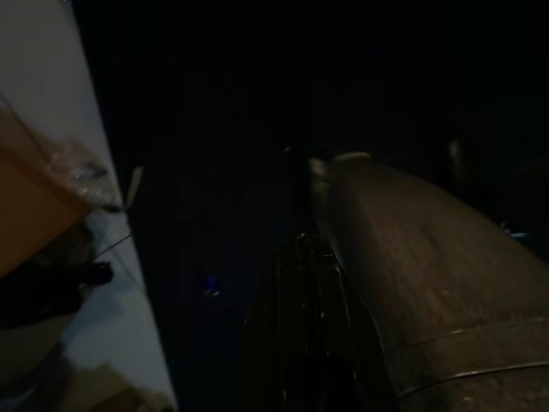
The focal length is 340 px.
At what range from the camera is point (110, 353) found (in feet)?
2.71

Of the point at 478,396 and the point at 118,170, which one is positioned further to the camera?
the point at 118,170

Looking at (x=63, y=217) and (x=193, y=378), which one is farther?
(x=193, y=378)

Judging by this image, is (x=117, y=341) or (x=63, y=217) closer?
(x=63, y=217)

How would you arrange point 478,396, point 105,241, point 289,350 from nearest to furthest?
point 289,350 < point 478,396 < point 105,241

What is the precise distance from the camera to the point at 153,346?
79.5 centimetres

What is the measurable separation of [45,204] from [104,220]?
5.89 inches

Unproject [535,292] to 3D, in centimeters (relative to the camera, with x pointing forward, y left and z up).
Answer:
(10.4, -8.0, -2.6)

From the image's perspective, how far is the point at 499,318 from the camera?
0.10 m

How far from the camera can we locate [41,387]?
0.82 m

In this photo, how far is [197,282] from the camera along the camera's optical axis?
0.74 m

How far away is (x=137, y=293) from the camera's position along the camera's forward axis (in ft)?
2.52

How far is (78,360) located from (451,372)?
0.96m

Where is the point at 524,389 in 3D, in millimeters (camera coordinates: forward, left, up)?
(88, -64, -47)

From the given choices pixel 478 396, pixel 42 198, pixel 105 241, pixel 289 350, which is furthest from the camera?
pixel 105 241

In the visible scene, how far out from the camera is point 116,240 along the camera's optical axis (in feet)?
2.38

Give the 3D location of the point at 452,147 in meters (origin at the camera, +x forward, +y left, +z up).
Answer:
(0.610, -0.319, 0.106)

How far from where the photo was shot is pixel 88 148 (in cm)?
67.1

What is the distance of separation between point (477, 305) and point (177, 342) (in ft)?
2.64

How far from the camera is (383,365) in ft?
0.22

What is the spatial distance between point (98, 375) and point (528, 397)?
96.0cm

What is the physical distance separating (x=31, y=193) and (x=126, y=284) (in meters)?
0.29

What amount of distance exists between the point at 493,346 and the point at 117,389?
3.075ft
